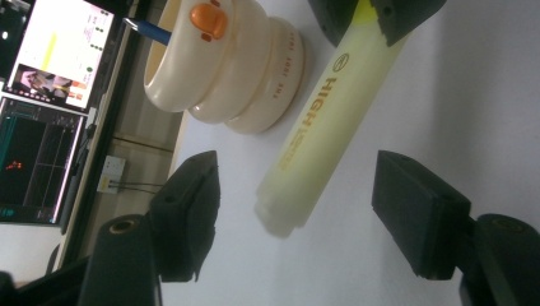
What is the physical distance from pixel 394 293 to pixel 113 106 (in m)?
1.500

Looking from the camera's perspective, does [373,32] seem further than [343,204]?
No

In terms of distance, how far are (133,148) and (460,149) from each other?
58.12 inches

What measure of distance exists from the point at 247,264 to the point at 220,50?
6.31 inches

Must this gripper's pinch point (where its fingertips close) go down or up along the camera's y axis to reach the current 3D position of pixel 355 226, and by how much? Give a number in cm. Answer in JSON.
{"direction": "down", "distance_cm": 3.2}

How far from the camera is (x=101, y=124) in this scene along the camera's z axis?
4.253 ft

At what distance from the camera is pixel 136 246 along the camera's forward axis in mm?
61

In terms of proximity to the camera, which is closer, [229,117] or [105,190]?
[229,117]

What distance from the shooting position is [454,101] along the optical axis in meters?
0.125

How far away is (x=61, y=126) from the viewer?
1465 mm

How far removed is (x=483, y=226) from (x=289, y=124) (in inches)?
6.49

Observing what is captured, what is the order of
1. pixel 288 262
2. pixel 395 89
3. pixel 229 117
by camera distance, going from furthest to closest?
pixel 229 117
pixel 288 262
pixel 395 89

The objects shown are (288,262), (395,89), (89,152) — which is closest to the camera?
(395,89)

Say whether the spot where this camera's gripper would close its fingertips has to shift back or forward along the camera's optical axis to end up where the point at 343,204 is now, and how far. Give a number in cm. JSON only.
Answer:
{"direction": "forward", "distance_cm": 4.6}

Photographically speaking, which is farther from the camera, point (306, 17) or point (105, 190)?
point (105, 190)

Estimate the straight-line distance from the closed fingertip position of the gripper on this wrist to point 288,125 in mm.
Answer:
110

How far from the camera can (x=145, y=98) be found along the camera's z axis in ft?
4.723

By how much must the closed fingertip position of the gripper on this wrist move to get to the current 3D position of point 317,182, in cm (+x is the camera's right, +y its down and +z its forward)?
(0.7, 0.3, -1.9)

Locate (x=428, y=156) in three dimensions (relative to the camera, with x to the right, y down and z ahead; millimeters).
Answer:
(73, 1, 128)

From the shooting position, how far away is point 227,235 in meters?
0.255

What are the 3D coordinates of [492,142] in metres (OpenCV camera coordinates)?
(0.088, -0.004, 0.109)

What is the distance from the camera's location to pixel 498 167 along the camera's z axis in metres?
0.106

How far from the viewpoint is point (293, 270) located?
0.178 meters

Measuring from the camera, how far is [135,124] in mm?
1400

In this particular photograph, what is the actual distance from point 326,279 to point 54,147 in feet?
5.722

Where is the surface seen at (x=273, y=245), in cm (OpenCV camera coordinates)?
(0.2, 6.7, 20.1)

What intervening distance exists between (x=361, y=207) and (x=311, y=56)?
126mm
